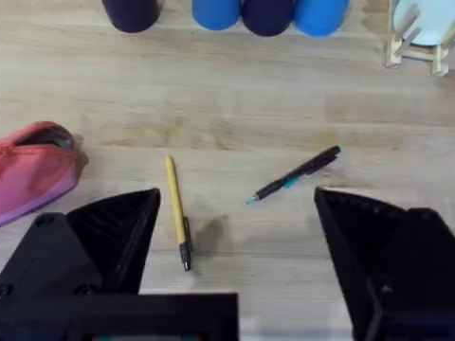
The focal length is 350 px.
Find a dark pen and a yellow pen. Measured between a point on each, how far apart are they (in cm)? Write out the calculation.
Dark pen: at (319, 161), depth ~ 45.2 cm
Yellow pen: at (183, 233), depth ~ 42.3 cm
Offset across the image ~ 19.5 cm
Depth offset = 45.2 - 42.3 = 2.9 cm
Straight-line distance = sqrt(offset across the image**2 + depth offset**2) = sqrt(19.5**2 + 2.9**2) = 19.7 cm
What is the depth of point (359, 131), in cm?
47.3
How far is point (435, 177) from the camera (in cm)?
45.8
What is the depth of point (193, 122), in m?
0.470
